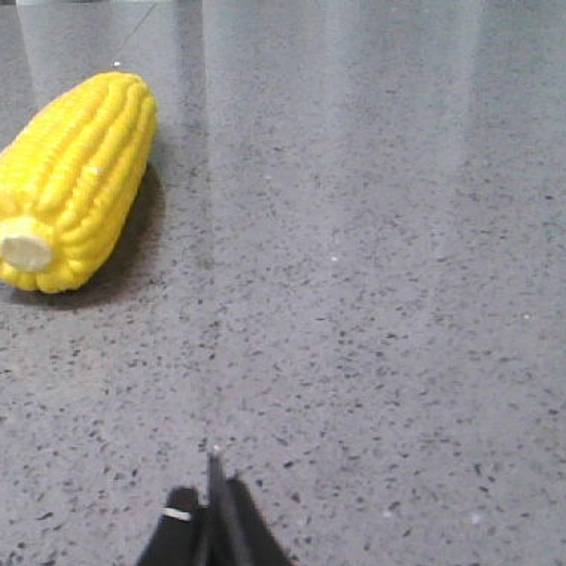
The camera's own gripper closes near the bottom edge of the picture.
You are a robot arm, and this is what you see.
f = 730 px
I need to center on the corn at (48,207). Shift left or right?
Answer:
left
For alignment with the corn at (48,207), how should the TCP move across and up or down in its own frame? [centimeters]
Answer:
5.2 left and 2.8 up
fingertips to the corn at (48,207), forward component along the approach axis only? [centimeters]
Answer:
13.6
